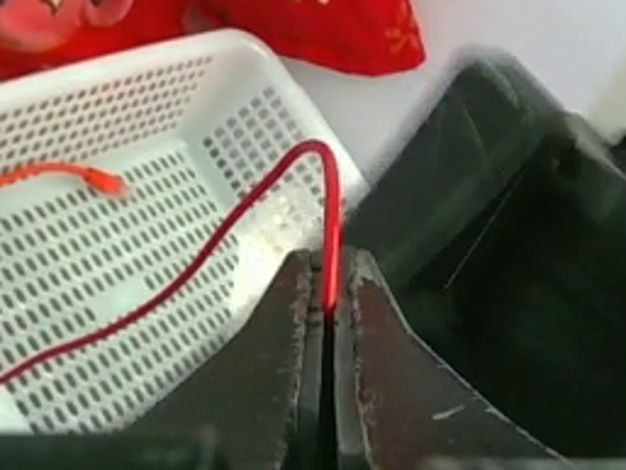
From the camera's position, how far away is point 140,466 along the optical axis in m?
0.035

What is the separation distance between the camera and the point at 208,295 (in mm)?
722

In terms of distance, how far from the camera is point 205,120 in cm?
76.6

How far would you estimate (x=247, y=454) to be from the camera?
0.245 feet

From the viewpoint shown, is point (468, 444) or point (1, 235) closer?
point (468, 444)

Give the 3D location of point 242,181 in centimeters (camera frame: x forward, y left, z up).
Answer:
(77.3, 5.7, 4.5)

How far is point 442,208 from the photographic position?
16.0 cm

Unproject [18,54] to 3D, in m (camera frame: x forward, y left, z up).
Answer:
(0.653, 0.204, 0.125)

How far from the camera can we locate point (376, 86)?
31.05 inches

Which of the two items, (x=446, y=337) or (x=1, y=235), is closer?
(x=446, y=337)

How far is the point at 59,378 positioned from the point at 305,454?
56.1 centimetres

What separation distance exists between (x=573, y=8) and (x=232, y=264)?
1.058 feet

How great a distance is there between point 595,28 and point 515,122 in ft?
1.869

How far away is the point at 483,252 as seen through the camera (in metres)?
0.174

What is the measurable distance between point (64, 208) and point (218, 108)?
0.509 feet

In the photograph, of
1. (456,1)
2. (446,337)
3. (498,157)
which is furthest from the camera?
(456,1)

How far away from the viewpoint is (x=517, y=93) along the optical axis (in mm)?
157

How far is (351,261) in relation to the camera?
0.460 feet

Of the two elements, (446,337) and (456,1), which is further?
(456,1)

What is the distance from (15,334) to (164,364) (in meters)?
0.109

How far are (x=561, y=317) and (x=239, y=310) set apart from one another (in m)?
0.580

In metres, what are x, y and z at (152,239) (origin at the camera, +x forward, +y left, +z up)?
(0.709, 0.119, -0.002)

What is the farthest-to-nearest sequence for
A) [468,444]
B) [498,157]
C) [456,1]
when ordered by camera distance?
[456,1] > [498,157] > [468,444]
